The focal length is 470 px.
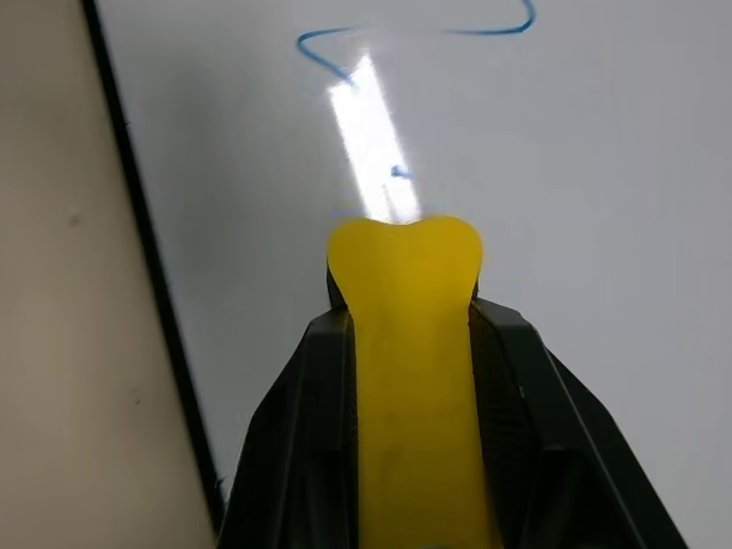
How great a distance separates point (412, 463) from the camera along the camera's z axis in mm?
79

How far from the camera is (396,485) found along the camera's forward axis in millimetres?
77

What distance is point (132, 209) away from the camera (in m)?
0.13

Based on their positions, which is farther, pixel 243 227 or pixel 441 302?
pixel 243 227

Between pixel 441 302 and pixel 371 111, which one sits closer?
pixel 441 302

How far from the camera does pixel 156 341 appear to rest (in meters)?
0.13

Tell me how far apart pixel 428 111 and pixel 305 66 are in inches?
1.53

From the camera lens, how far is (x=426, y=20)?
14.3cm

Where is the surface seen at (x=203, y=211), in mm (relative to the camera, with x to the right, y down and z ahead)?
(-45, -18, 132)

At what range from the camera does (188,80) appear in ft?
0.45

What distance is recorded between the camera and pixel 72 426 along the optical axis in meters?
0.11

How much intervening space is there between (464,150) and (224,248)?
0.07 metres

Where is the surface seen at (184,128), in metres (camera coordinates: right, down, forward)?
(-0.052, -0.042, 0.135)

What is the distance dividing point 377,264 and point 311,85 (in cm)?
7.2

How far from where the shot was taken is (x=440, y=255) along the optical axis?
0.314 feet

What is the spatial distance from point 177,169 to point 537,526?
122mm

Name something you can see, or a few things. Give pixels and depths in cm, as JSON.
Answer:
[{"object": "eraser", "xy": [408, 351], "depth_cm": 8.7}]
